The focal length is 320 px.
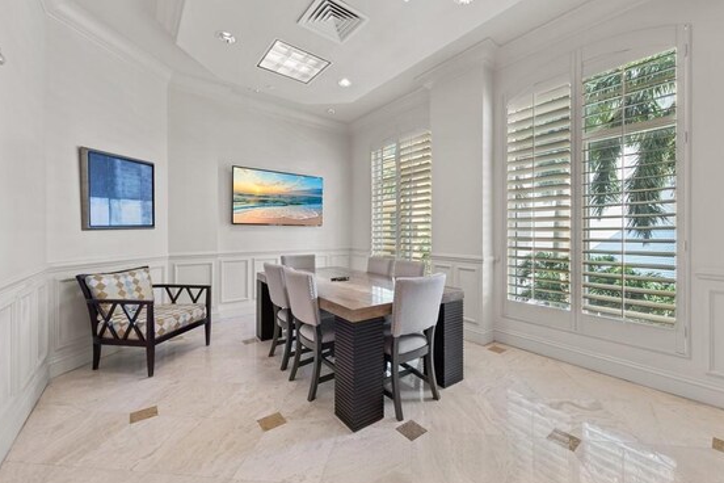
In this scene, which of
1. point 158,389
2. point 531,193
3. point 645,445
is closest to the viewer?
point 645,445

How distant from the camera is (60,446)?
194 cm

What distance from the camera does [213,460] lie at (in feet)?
5.88

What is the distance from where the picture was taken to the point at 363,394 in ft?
6.67

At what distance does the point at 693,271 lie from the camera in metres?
2.17

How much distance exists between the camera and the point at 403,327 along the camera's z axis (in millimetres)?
2050

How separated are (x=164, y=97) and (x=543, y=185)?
4.28m

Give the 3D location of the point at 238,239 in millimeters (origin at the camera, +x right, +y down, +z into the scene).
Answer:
(-1705, -30, 4571)

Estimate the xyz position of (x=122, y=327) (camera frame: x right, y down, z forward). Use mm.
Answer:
(-2011, 725, 2848)

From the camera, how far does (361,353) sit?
2012 millimetres

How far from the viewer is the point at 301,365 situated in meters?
2.73

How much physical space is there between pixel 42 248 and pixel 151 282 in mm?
981

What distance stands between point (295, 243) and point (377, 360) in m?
3.32

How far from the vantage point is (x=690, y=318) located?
2.19 metres

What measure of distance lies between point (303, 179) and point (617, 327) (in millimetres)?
4292

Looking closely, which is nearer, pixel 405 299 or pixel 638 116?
pixel 405 299

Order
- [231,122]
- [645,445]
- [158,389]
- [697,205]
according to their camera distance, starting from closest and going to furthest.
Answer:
[645,445]
[697,205]
[158,389]
[231,122]

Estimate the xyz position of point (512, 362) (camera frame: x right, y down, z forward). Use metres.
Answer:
(1.40, 1.12, 2.89)

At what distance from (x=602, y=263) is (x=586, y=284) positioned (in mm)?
235

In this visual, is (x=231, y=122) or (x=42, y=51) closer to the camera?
(x=42, y=51)

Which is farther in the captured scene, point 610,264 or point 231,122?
point 231,122

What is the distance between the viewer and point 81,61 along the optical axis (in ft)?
9.91

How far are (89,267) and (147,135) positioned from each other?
151 cm
